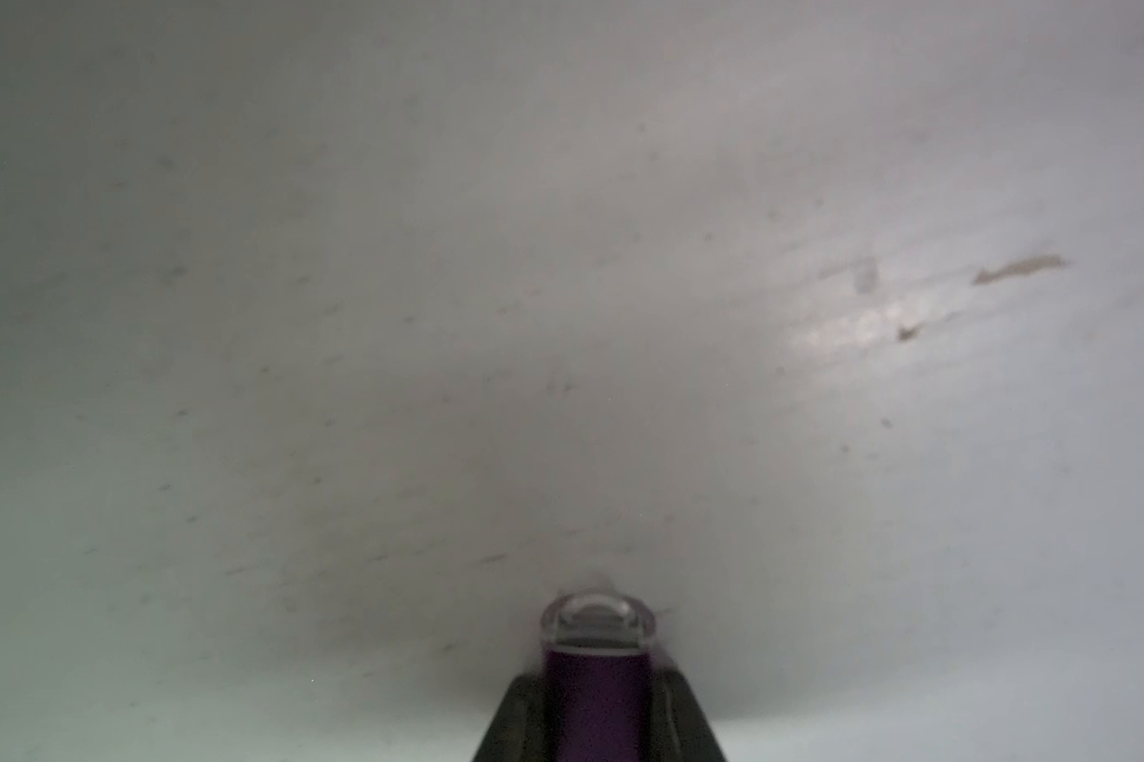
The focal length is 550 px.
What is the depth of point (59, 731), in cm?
10.4
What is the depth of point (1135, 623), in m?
0.082
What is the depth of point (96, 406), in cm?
7.5
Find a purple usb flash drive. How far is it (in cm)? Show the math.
Pixel: (598, 628)
Opposite edges: (549, 719), (645, 719)
Span in the image = 645 - 549 = 96 px
Actual span ≈ 1.5 cm
Distance = focal length * actual span / span in the image = 550 * 1.5 / 96 = 8.6 cm
